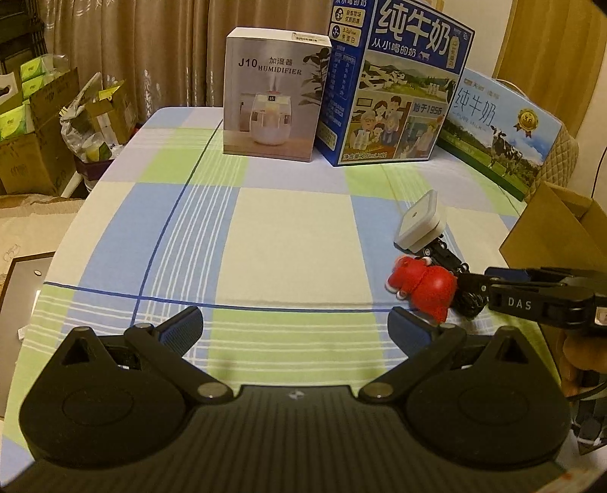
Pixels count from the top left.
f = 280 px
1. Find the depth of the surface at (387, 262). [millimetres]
302
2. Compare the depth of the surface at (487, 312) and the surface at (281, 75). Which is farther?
surface at (281, 75)
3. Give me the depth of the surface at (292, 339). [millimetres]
228
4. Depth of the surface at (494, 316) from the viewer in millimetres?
263
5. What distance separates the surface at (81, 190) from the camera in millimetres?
843
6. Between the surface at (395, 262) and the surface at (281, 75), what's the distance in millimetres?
272
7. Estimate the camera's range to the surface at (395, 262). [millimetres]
300
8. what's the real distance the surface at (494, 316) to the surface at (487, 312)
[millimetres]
11
